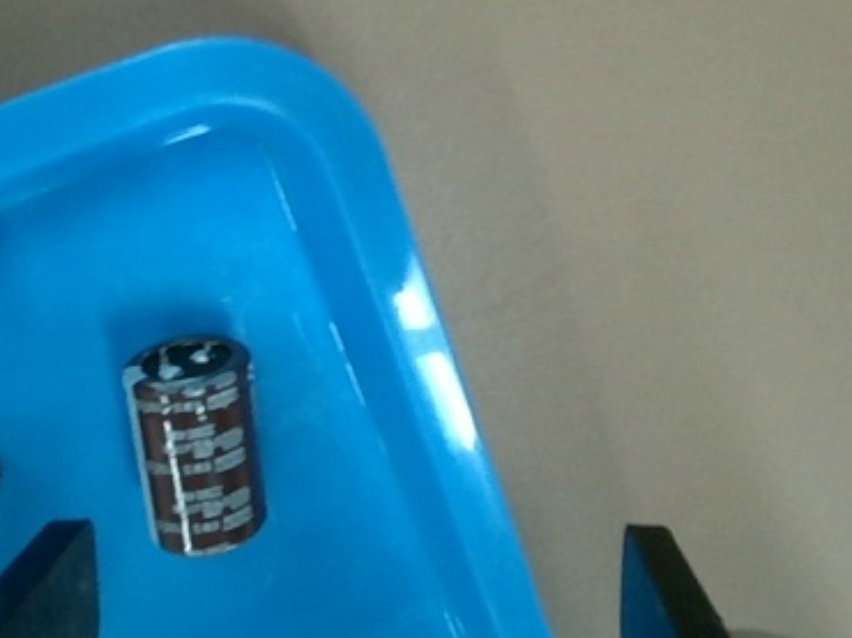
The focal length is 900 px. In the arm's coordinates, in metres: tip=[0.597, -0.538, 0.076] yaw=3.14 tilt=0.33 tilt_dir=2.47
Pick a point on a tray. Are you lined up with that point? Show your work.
Tray: pixel (362, 252)
Spot straight below the gripper: (299, 393)
Error right in the picture ≈ 0.012 m
Error up in the picture ≈ 0.047 m
Picture right, in the arm's axes = (cos(yaw), sin(yaw)) = (cos(3.14), sin(3.14)) = (-1.000, 0.002)
Picture up, in the arm's axes = (-sin(yaw), cos(yaw)) = (-0.002, -1.000)
Move = error right · picture right + error up · picture up = 0.012 · (-1.000, 0.002) + 0.047 · (-0.002, -1.000) = (-0.012, -0.047) m
New position = tip + move = (0.597, -0.538) + (-0.012, -0.047) = (0.585, -0.585) m
Distance to move = √((-0.012)² + (-0.047)²) = 0.049 m
Lined up (within 0.02 m)? 0.049 ≥ 0.02, so no
